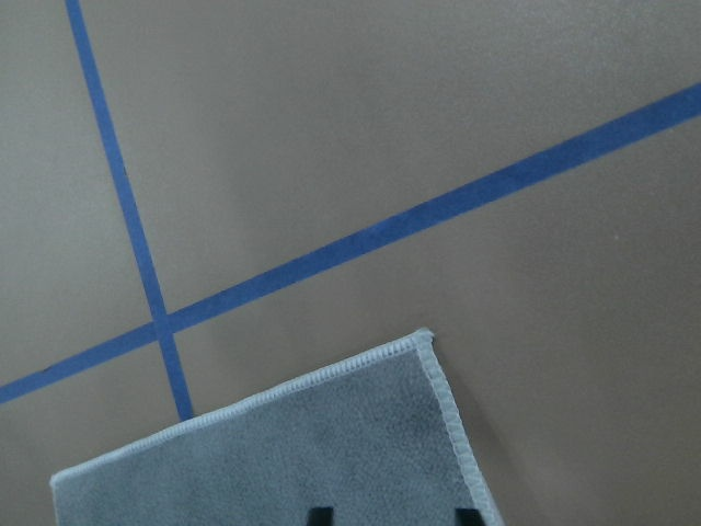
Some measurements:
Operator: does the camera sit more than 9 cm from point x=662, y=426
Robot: Yes.
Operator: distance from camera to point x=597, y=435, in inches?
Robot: Approximately 7.0 in.
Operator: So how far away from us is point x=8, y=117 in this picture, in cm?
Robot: I'd estimate 31.1 cm.
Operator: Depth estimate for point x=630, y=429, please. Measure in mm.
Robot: 173 mm from the camera.
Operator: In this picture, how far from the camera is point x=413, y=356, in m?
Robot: Looks like 0.203 m.
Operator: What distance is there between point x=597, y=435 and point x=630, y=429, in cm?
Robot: roughly 1.1 cm
